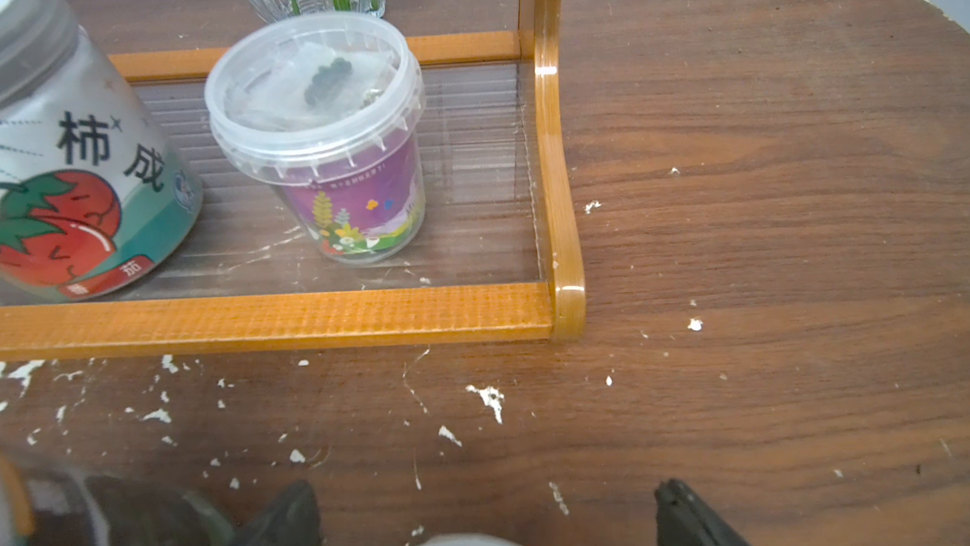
Please report the up or down distance, in the wrist camera image, between the gripper's pointing line and the white-lidded jar seen at (316, 104). (Unit: mm)

The TCP, moving up or down in the tool frame to center on the white-lidded jar seen at (316, 104), needs to go 75 mm up.

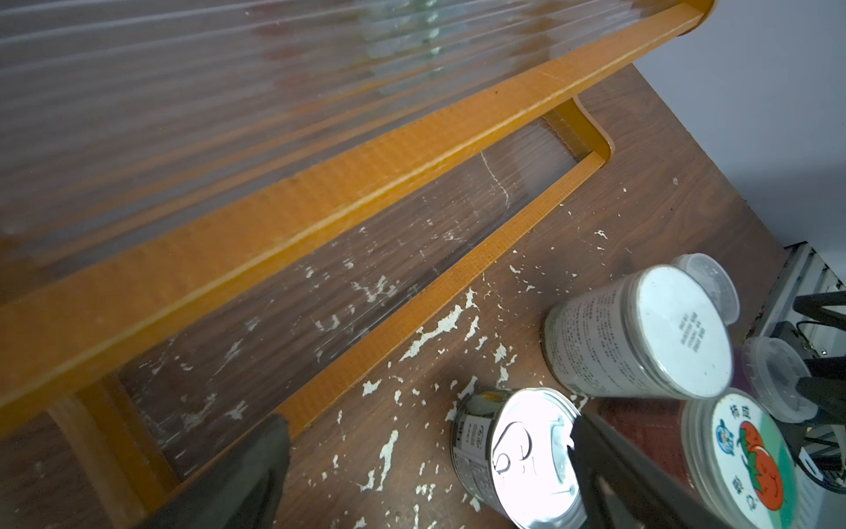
Please report the up or down distance, in the wrist camera image, between the gripper's pointing line and the silver tin seen at (509, 439). (Unit: mm)

The TCP, moving up or down in the tool frame to center on the silver tin seen at (509, 439), needs to go 80 mm down.

